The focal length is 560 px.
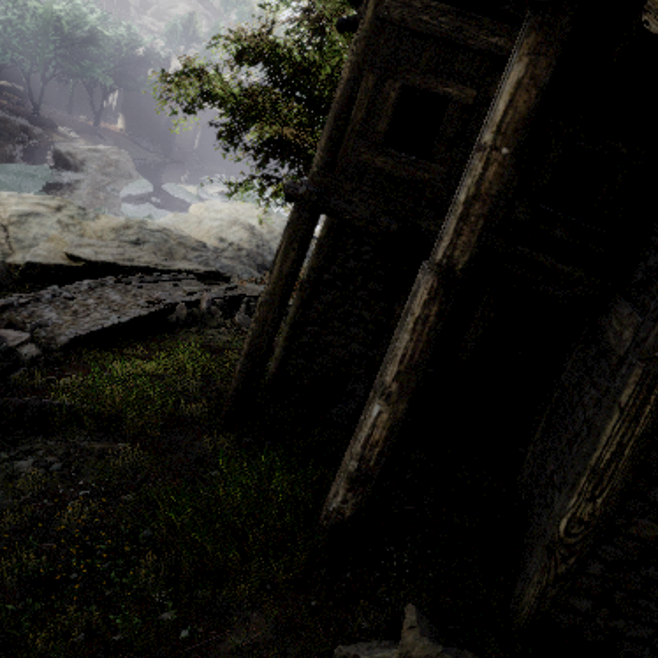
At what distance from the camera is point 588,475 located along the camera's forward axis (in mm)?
5284

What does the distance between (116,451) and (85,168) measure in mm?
39902

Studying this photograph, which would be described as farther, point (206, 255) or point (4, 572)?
point (206, 255)

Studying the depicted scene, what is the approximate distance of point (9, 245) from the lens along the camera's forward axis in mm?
19240

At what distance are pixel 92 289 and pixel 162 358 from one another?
11.5 ft

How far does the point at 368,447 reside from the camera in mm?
6186

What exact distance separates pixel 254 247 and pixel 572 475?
23043mm

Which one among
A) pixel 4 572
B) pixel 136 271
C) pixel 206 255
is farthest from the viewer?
pixel 206 255

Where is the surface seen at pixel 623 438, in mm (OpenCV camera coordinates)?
(2793, 1037, 5034)

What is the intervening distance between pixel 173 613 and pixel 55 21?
196 ft

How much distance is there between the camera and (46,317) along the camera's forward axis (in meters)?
13.3

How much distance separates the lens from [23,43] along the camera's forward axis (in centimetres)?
5242

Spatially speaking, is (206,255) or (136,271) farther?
(206,255)

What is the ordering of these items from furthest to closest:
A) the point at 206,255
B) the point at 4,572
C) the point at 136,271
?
the point at 206,255 > the point at 136,271 > the point at 4,572

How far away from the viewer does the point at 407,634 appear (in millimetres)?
4979

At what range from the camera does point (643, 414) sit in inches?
194

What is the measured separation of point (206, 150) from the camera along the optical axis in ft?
259

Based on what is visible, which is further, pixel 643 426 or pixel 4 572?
pixel 4 572

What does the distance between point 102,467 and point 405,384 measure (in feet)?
14.1

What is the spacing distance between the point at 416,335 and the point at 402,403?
0.79m

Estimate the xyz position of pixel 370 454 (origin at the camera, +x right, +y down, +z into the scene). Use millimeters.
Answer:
(493, 1342, 6200)

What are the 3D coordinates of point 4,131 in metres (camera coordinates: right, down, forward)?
(-24.20, -15.30, 46.18)

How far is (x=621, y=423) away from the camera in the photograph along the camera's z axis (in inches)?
198
